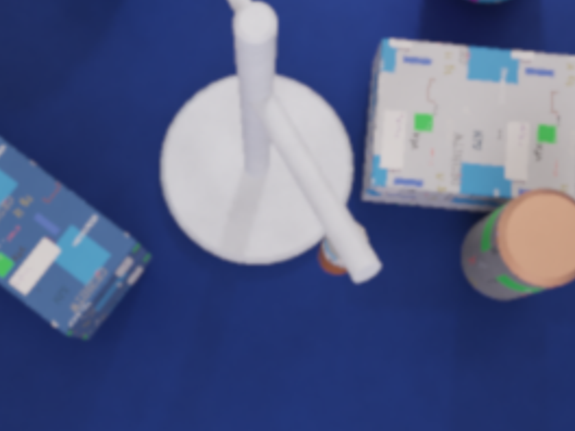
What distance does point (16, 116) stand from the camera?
0.824 metres

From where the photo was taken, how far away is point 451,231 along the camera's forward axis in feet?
2.694

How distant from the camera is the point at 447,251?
0.820 meters

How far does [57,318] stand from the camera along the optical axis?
2.334 ft

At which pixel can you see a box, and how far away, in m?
(510, 129), 0.764 m
